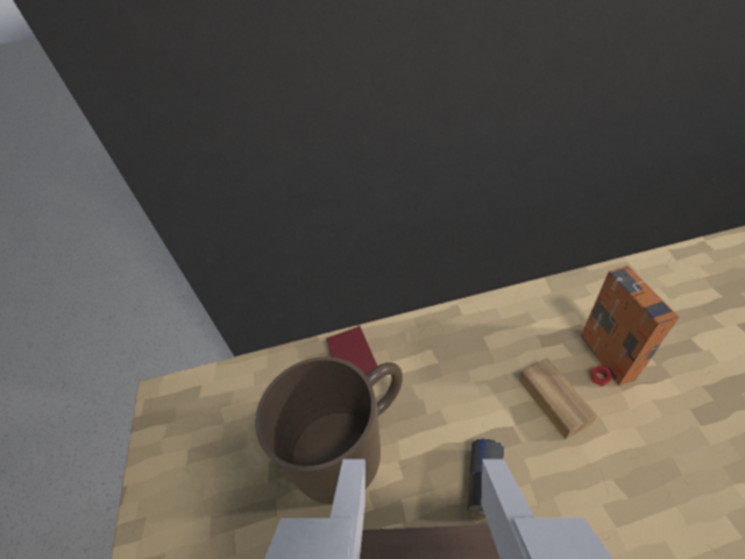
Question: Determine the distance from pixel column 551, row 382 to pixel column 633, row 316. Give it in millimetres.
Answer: 89

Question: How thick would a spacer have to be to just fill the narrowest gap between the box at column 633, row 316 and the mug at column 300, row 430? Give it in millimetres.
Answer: 189

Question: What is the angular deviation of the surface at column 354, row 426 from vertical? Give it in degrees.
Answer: 90

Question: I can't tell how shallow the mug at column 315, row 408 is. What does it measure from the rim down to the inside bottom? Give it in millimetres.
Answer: 82

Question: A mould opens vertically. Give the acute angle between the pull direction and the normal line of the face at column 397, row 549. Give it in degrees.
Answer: 0

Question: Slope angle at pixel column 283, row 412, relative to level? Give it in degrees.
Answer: 87

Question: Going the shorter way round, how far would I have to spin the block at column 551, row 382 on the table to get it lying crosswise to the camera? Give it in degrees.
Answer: 66

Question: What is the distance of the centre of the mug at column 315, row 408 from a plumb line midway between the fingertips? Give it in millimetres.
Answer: 120

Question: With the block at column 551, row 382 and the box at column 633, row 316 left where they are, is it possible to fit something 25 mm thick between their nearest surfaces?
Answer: Yes.

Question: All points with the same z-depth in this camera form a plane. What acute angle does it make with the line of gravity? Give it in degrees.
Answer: 47

